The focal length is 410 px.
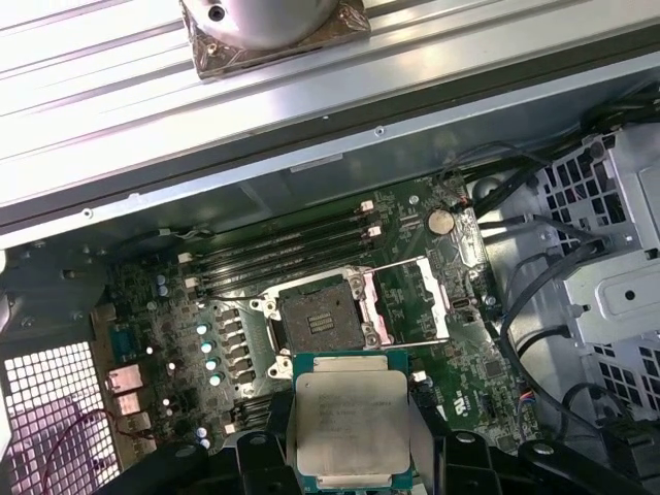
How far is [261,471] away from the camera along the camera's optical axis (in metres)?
0.09

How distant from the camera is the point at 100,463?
0.27 metres

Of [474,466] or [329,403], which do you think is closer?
[474,466]

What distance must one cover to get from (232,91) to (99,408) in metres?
0.28

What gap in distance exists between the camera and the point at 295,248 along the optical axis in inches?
12.99

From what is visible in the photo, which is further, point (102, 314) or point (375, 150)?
point (102, 314)

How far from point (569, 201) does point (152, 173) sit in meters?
0.29

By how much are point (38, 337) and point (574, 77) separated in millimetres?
321

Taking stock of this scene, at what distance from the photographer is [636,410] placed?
29.4cm

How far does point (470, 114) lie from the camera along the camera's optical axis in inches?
7.28

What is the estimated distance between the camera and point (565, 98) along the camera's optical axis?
0.679 feet

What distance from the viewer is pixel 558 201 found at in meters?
0.32

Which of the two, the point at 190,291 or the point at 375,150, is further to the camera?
the point at 190,291

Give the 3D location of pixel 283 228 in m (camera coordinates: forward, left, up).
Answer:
(0.331, 0.036, 0.019)

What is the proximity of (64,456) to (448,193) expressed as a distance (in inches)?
12.57

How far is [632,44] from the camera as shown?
0.18m

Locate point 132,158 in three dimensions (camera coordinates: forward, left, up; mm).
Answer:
(361, 173, 83)

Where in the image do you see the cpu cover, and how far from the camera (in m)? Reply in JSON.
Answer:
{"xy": [431, 285], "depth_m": 0.320}
